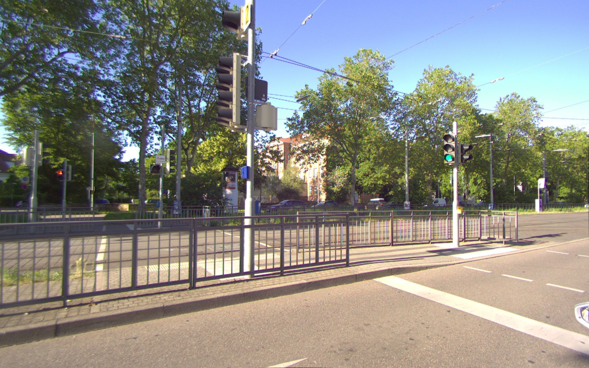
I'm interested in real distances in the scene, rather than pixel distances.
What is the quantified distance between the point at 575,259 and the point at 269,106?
772cm

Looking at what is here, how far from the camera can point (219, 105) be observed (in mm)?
5064

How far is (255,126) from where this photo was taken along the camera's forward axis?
4889 mm

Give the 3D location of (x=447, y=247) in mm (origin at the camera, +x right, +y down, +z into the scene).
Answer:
(3988, 1552, 8008)

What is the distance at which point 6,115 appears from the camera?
30.0m

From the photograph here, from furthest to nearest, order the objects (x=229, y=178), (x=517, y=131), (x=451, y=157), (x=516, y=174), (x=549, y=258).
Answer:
(x=516, y=174) > (x=517, y=131) > (x=229, y=178) > (x=451, y=157) > (x=549, y=258)

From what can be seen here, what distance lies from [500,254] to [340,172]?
4818 cm

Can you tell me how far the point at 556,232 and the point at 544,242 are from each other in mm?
2943

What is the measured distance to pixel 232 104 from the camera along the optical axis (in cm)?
469

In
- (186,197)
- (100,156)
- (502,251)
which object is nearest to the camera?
(502,251)

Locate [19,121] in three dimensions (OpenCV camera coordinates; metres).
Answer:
(-28.50, -6.40, 31.09)

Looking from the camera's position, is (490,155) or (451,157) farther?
(490,155)

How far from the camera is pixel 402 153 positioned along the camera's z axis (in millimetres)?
38455

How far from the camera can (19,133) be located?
104ft

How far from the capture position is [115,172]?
45.2 metres

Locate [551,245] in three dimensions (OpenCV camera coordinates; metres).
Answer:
(7.29, 1.63, 8.65)

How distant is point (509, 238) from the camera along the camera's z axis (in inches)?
385

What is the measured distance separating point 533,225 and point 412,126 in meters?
30.5

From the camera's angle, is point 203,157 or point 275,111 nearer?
point 275,111

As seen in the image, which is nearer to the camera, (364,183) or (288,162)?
(364,183)

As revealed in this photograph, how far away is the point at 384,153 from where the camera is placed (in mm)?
45098

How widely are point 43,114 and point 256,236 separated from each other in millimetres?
35986

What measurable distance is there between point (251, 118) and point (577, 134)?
255ft
